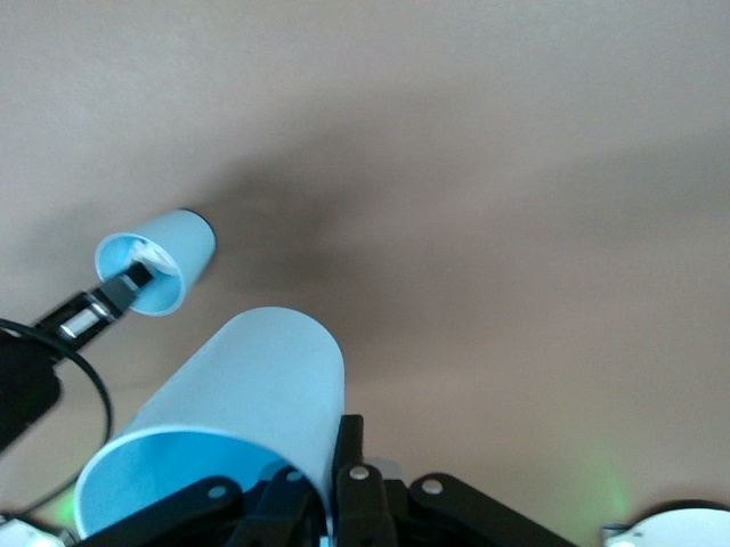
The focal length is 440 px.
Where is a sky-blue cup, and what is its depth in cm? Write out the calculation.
Position in the image: (173, 244)
Edges: (132, 230), (192, 285)
Span in pixels = sqrt((192 - 132)^2 + (285 - 230)^2) = 81 px
Real span ≈ 6.2 cm
Depth = focal length * real span / span in pixels = 440 * 6.2 / 81 = 33.7 cm
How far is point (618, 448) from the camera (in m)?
0.48
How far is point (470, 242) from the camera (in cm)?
38.7
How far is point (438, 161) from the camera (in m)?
0.36
